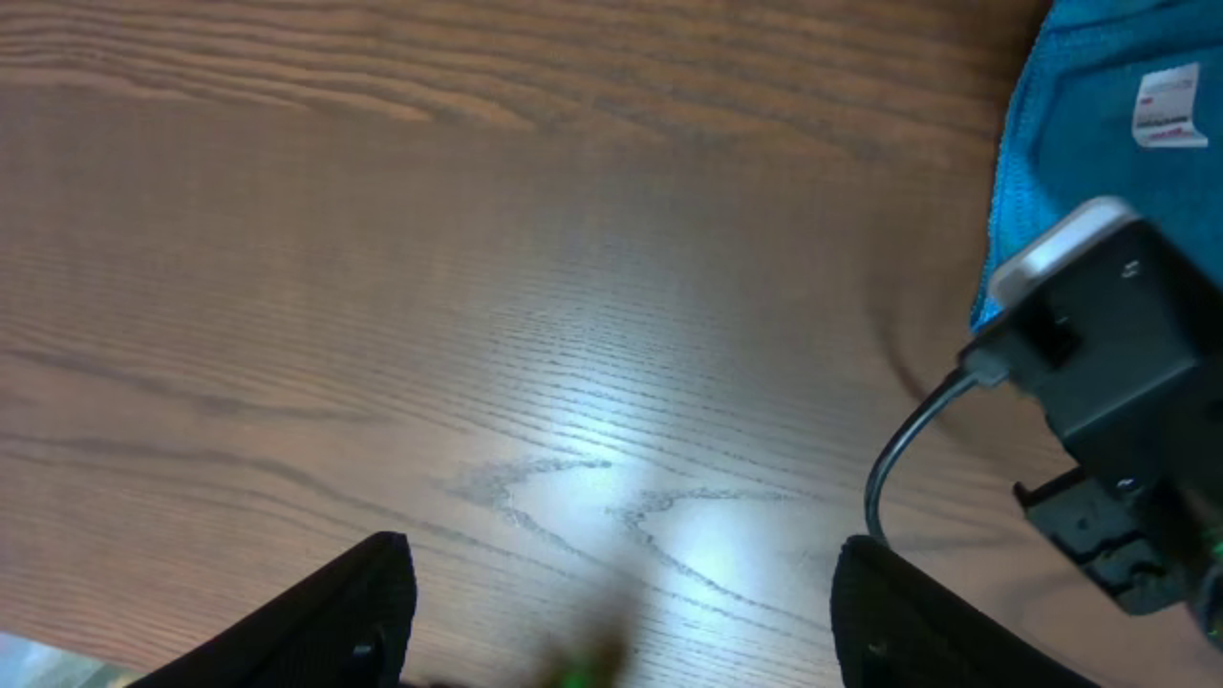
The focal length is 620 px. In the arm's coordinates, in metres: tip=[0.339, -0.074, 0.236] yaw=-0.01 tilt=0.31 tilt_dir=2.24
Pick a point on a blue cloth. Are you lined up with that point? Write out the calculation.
Blue cloth: at (1072, 159)
Where the gripper would land: (705, 313)
Gap right in the image ≈ 0.160 m
Gap up in the image ≈ 0.079 m
Image right, in the arm's axes = (cos(yaw), sin(yaw)) = (cos(-0.01), sin(-0.01)) = (1.000, -0.010)
Image up, in the arm's axes = (-sin(yaw), cos(yaw)) = (0.010, 1.000)
Move = gap right × image right + gap up × image up = 0.160 × (1.000, -0.010) + 0.079 × (0.010, 1.000) = (0.161, 0.077) m
New position = tip + move = (0.339, -0.074) + (0.161, 0.077) = (0.500, 0.003) m
Distance to move = √(0.161² + 0.077²) = 0.178 m
Lined up (within 0.02 m)? 0.178 ≥ 0.02, so no
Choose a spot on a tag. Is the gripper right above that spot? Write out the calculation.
Tag: at (1166, 130)
Where the gripper would land: (705, 313)
Gap right in the image ≈ 0.192 m
Gap up in the image ≈ 0.090 m
Image right, in the arm's axes = (cos(yaw), sin(yaw)) = (cos(-0.01), sin(-0.01)) = (1.000, -0.010)
Image up, in the arm's axes = (-sin(yaw), cos(yaw)) = (0.010, 1.000)
Move = gap right × image right + gap up × image up = 0.192 × (1.000, -0.010) + 0.090 × (0.010, 1.000) = (0.193, 0.088) m
New position = tip + move = (0.339, -0.074) + (0.193, 0.088) = (0.532, 0.014) m
Distance to move = √(0.193² + 0.088²) = 0.212 m
Lined up (within 0.02 m)? 0.212 ≥ 0.02, so no
